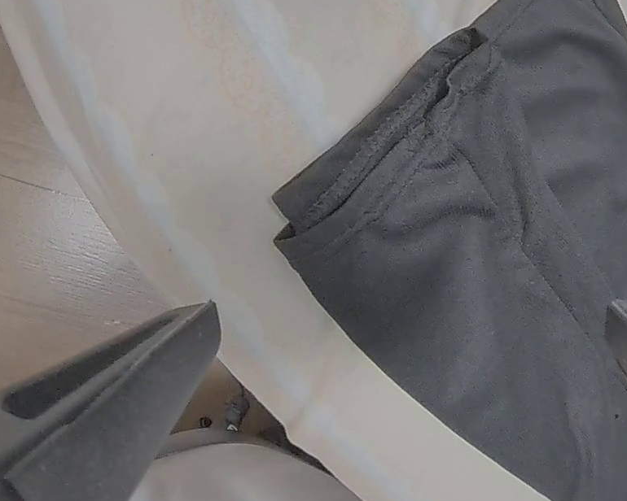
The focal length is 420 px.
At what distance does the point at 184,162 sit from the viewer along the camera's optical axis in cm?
15.9

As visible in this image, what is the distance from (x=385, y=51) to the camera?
17.1 centimetres

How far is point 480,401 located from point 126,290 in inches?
18.43

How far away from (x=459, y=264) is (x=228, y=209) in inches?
3.90

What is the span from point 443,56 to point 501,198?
7.4 cm

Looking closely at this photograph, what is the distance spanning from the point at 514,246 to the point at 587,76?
0.416ft

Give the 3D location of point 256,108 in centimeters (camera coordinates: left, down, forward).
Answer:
(2.3, -5.3, 15.8)

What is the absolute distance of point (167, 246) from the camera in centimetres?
17.5

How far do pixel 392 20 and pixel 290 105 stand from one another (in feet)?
0.213

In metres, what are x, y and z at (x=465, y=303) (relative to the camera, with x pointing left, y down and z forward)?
(-0.066, 0.026, 0.186)

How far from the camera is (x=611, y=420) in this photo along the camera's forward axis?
231 millimetres

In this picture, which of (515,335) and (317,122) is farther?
(515,335)

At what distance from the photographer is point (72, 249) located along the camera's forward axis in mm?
518

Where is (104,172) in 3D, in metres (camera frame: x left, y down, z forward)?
(0.089, -0.028, 0.176)

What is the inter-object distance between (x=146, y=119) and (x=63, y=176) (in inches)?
16.91

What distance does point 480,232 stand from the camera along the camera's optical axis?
0.184 m

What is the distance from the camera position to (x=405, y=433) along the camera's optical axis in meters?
0.200

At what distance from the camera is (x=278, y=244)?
161mm

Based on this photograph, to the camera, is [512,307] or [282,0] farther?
[512,307]

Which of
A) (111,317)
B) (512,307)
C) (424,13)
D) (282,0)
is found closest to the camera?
(282,0)

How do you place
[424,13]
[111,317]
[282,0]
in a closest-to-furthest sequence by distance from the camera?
[282,0]
[424,13]
[111,317]

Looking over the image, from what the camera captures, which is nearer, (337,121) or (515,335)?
(337,121)

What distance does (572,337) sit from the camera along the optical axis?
8.36 inches
